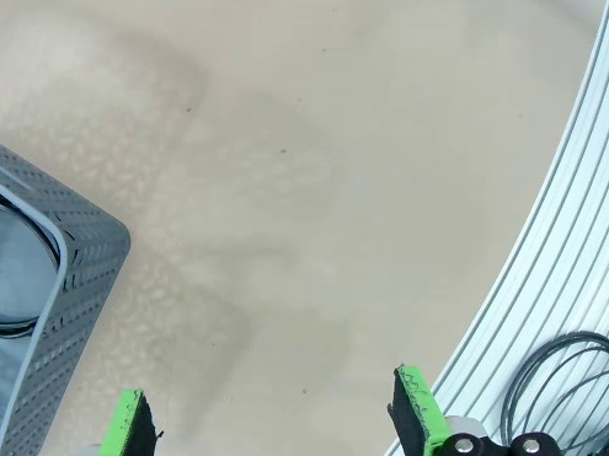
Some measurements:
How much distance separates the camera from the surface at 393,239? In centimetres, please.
34.9
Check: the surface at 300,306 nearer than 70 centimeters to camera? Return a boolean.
True
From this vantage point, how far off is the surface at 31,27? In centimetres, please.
32.8
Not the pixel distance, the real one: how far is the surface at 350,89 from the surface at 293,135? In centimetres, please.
5.9
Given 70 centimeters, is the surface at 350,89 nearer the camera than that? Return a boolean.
True
